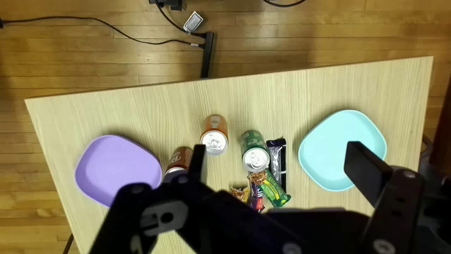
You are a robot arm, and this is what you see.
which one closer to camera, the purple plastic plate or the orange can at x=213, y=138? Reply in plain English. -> I'd say the orange can.
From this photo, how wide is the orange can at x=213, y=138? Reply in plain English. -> I'd estimate 0.050 m.
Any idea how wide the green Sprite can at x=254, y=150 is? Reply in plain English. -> 0.050 m wide.
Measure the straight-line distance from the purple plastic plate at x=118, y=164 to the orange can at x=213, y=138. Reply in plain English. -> Looks like 0.276 m.
